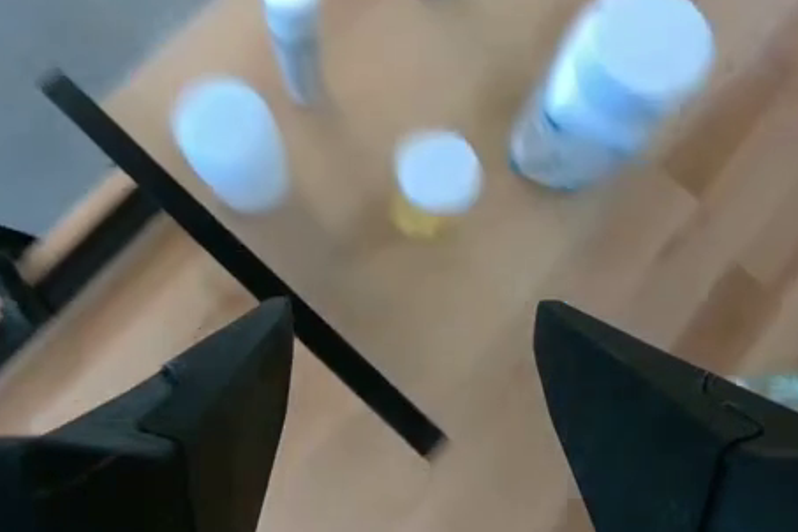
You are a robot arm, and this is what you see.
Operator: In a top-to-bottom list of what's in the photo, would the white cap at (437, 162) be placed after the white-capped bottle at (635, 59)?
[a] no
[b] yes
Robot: b
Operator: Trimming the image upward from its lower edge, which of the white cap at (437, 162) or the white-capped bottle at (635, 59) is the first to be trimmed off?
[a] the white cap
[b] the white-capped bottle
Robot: a
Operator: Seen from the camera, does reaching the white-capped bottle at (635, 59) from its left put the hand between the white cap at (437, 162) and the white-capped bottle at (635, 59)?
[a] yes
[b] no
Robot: a
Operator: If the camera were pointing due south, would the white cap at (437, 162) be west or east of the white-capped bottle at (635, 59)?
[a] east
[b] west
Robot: a
